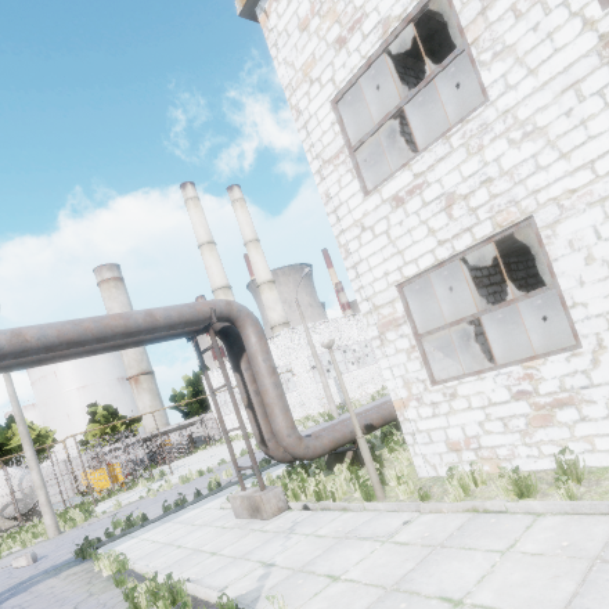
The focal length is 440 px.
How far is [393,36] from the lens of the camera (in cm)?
820

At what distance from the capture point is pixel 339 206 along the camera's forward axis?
9.67 meters

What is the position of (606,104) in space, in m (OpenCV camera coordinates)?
(3.91, -2.54, 5.75)

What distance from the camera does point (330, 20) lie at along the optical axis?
9236 mm

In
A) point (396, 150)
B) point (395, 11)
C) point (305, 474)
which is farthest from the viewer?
point (305, 474)

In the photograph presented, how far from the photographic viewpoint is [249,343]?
11.3 m

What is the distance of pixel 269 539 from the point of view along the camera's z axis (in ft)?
27.3

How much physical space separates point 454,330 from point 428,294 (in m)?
1.16

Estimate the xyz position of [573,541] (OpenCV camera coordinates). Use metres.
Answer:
(2.96, 2.61, 4.39)

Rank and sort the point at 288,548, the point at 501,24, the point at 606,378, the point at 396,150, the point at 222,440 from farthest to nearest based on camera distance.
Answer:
1. the point at 222,440
2. the point at 396,150
3. the point at 288,548
4. the point at 501,24
5. the point at 606,378

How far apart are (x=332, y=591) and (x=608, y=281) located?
5.55 metres

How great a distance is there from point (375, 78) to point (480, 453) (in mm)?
10017

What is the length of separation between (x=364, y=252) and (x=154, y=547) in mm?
9030

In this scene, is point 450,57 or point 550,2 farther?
point 450,57

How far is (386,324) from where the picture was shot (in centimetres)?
905

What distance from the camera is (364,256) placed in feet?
30.5

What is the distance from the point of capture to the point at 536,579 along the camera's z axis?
3.95 meters

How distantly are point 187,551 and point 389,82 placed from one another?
13.0 metres

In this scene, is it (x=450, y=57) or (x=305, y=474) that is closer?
(x=450, y=57)

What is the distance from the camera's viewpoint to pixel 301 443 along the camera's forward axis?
10867 mm

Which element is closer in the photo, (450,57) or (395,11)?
(450,57)

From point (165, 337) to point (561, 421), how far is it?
8792 millimetres

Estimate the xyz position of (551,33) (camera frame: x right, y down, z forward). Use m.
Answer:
(3.35, -3.60, 6.20)
